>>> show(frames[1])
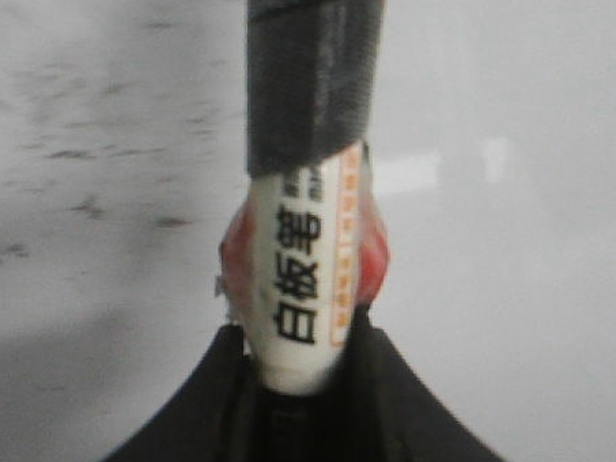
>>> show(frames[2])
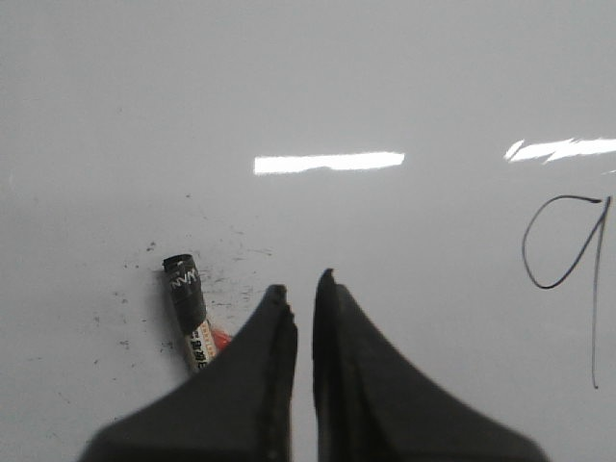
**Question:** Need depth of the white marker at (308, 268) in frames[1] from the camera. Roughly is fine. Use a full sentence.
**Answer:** The estimated depth of the white marker at (308, 268) in frames[1] from the camera is 10 centimeters.

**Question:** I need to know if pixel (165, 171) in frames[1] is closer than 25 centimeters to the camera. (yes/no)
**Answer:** Yes.

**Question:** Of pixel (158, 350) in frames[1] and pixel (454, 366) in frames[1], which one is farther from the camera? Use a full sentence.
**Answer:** Out of pixel (454, 366) in frames[1] and pixel (158, 350) in frames[1], the one further from the camera is pixel (454, 366) in frames[1].

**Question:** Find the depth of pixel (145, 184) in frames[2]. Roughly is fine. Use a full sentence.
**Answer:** Measured from the camera, pixel (145, 184) in frames[2] is 32 centimeters away.

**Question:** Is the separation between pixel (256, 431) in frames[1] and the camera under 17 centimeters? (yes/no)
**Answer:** Yes.

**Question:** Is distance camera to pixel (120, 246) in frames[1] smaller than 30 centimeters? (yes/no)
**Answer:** Yes.

